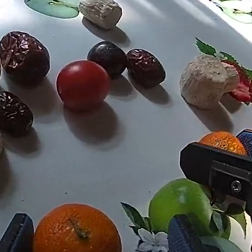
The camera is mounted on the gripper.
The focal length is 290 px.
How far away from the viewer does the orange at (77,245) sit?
9.7 cm, roughly.

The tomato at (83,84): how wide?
Something like 3.0 cm.

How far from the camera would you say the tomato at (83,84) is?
15.4 cm, roughly.

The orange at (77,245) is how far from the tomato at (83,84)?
approx 9.0 cm

